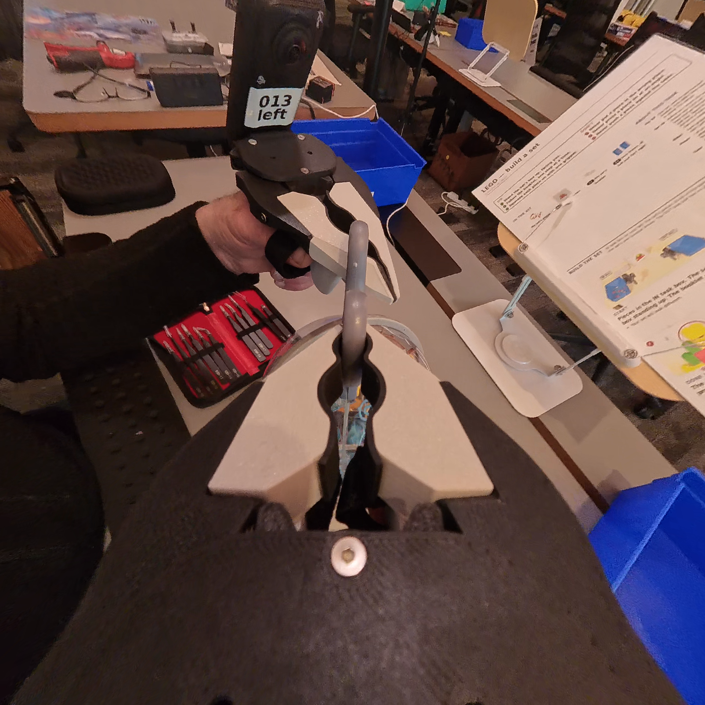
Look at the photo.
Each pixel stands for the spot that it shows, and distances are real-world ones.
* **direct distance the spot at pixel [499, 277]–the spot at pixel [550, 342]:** 147.0 cm
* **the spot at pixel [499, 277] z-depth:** 187.1 cm
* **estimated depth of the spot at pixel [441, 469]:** 6.8 cm
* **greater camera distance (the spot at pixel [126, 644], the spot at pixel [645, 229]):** the spot at pixel [645, 229]
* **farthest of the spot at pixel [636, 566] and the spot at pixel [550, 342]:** the spot at pixel [550, 342]
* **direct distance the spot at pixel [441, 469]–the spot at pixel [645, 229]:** 49.7 cm
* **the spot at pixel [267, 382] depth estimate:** 9.3 cm
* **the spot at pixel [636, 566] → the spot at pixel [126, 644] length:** 59.1 cm
